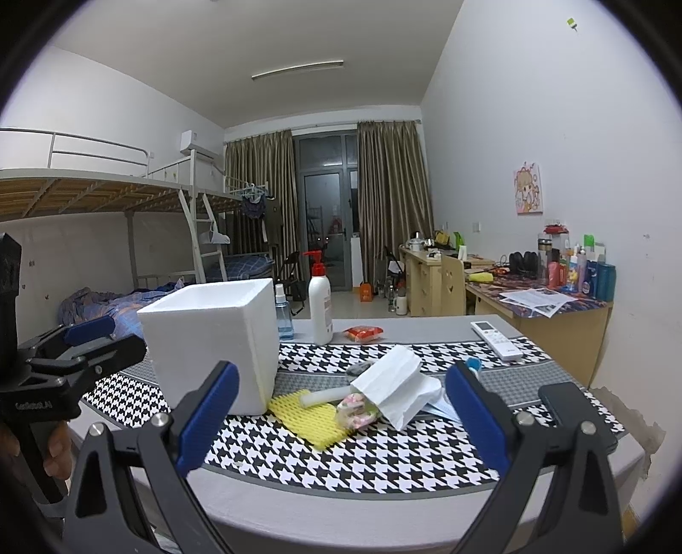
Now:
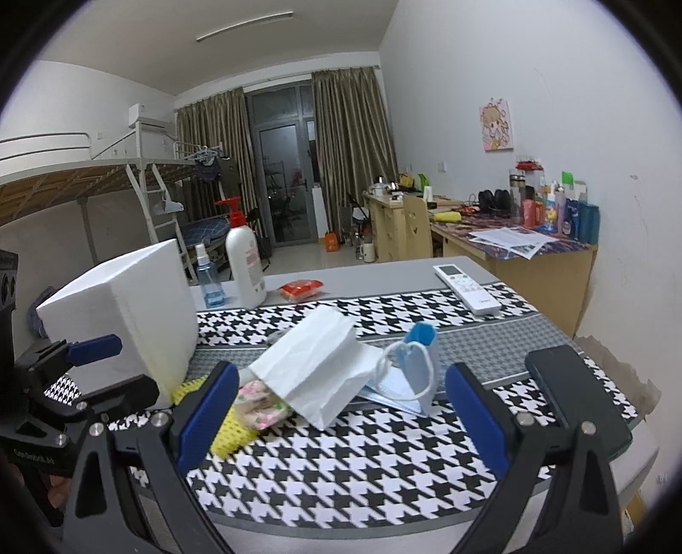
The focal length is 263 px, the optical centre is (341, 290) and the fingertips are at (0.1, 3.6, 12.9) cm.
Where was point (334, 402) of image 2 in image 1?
[411, 410]
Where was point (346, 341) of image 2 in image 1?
[416, 371]
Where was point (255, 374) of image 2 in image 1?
[356, 388]
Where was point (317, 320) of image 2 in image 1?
[397, 355]
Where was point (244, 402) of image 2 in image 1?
[346, 408]
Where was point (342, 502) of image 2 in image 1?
[417, 475]
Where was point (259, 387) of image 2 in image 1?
[358, 398]
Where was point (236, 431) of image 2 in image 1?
[333, 431]
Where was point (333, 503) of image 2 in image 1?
[411, 477]
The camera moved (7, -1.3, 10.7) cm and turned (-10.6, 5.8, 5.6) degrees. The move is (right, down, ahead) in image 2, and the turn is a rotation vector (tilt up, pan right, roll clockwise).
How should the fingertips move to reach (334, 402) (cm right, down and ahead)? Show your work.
Same point in image 1: (411, 410)
Lens distortion: too large to triangulate
Estimated depth ≈ 20.7 cm
Right of the camera ≈ -0.6 cm
Down from the camera ≈ 9.4 cm
Offset = (right, down, depth) - fingertips = (-0.6, 9.4, 20.7) - (0.1, 3.6, 12.9) = (-0.7, 5.8, 7.8) cm
Between the fingers? no
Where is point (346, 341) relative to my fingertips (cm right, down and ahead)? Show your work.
Same point in image 1: (416, 371)
Lens distortion: too large to triangulate
Estimated depth ≈ 25.0 cm
Right of the camera = (x - centre x) · depth / focal length = (346 - 341) · 25.0 / 263 = 0.5 cm
Down from the camera = (y - centre y) · depth / focal length = (341 - 290) · 25.0 / 263 = 4.8 cm
Offset = (right, down, depth) - fingertips = (0.5, 4.8, 25.0) - (0.1, 3.6, 12.9) = (0.4, 1.2, 12.1) cm
Between the fingers? no
